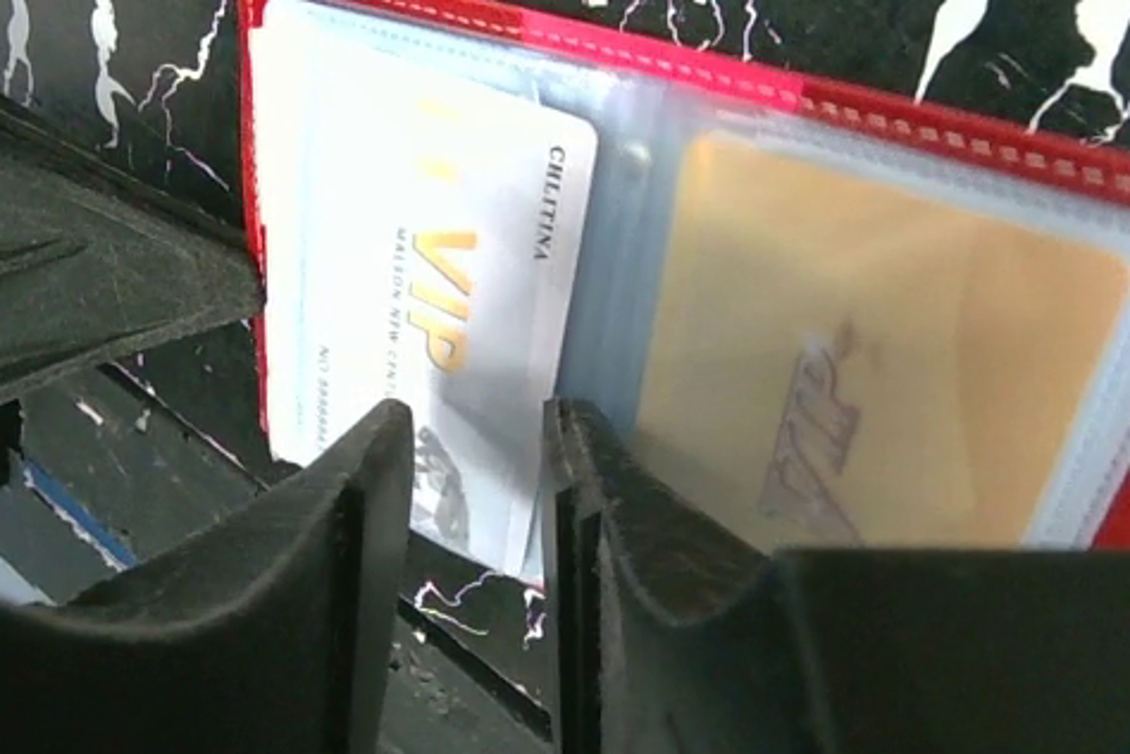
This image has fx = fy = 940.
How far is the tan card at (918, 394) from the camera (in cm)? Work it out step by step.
Real size: about 5.3 cm
Edge pixels: (659, 312), (1063, 440)
Apparent size = sqrt((1063 - 659)^2 + (440 - 312)^2) = 424 px
Depth = focal length * real size / apparent size = 940 * 5.3 / 424 = 11.8 cm
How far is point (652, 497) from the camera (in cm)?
9.9
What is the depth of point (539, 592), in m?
0.183
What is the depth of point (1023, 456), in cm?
11.4
